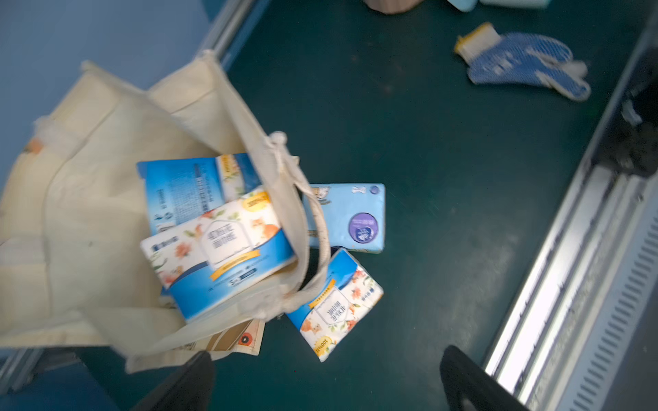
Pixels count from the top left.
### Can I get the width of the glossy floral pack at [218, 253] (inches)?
3.3 in

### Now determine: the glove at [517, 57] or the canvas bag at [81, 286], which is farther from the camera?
The glove

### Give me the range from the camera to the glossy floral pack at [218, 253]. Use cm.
23.3 cm

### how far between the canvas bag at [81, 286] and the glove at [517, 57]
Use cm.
69.6 cm

